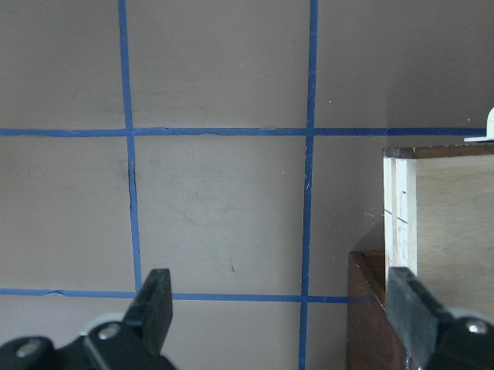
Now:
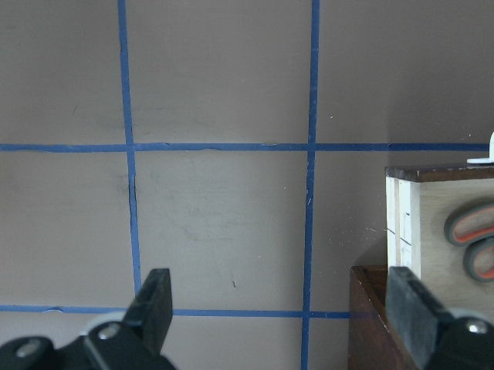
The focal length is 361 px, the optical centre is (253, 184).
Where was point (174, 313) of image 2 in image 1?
[174, 298]
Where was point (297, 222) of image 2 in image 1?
[296, 207]
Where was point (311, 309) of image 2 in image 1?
[309, 294]
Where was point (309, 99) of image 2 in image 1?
[307, 84]
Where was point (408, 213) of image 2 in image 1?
[404, 191]
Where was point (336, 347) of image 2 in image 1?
[335, 332]
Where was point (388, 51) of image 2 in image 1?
[387, 35]
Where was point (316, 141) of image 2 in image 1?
[315, 126]
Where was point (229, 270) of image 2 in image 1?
[228, 255]
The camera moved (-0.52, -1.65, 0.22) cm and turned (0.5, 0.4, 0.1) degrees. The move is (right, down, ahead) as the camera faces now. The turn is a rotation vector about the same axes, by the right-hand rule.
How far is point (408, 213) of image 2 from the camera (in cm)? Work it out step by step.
Same point in image 1: (404, 191)
Lens distortion: small
Corrected for the turn = (404, 191) rotated by (-0.5, -0.4, -0.1) degrees = (401, 194)
Shift in y = 194 - 213 = -19 px
Pixels from centre = 194 - 184 = 10 px
Depth = (focal length * move down - pixels from centre * move ahead) / shift = (361 * (-1.65) - 10 * 0.22) / (-19) = (-595.65 - 2.2) / (-19) = -597.85 / (-19) = 31.5 cm
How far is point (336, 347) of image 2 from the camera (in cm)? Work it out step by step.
Same point in image 1: (335, 332)
Lens distortion: small
Corrected for the turn = (335, 332) rotated by (-0.5, -0.4, -0.1) degrees = (333, 335)
Shift in y = 335 - 347 = -12 px
Pixels from centre = 335 - 184 = 151 px
Depth = (focal length * move down - pixels from centre * move ahead) / shift = (361 * (-1.65) - 151 * 0.22) / (-12) = (-595.65 - 33.22) / (-12) = -628.87 / (-12) = 52.4 cm
